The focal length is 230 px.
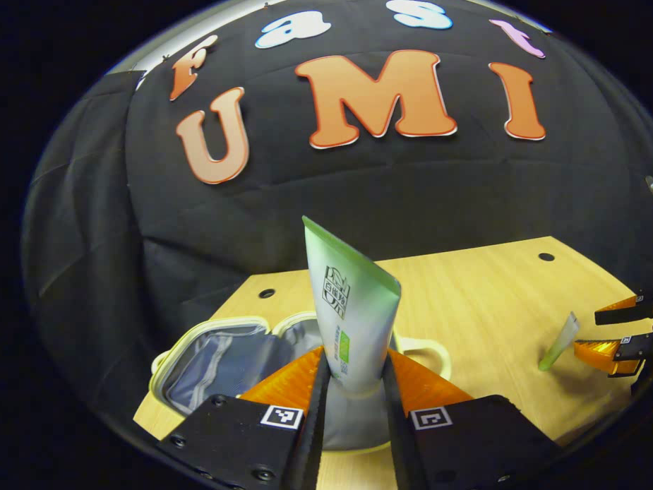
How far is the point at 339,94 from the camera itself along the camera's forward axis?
440 millimetres

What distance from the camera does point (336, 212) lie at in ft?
2.034

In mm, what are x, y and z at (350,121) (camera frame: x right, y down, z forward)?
(48, -347, 482)

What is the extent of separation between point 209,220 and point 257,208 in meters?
0.196

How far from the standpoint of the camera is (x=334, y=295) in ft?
0.297

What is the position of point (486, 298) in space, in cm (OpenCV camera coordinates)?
(35.0, 13.3, 39.4)

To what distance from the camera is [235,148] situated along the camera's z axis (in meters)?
0.558

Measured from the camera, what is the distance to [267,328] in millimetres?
397

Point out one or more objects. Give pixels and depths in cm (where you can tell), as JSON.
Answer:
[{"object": "small tube", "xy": [558, 339]}, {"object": "open pale-yellow suitcase", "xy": [224, 351], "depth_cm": 38.9}, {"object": "large green-and-white tube", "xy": [351, 305], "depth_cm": 8.6}]

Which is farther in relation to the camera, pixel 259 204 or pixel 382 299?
pixel 259 204

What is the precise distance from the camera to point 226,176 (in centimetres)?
60.6

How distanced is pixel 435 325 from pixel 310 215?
455mm

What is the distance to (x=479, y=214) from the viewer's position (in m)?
0.544

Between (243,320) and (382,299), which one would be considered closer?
(382,299)

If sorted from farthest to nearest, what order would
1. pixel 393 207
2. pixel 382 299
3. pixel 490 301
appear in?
pixel 393 207 → pixel 490 301 → pixel 382 299

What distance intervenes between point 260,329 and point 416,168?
1.856ft

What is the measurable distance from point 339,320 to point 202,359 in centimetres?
45.9

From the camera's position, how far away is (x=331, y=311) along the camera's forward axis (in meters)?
0.094
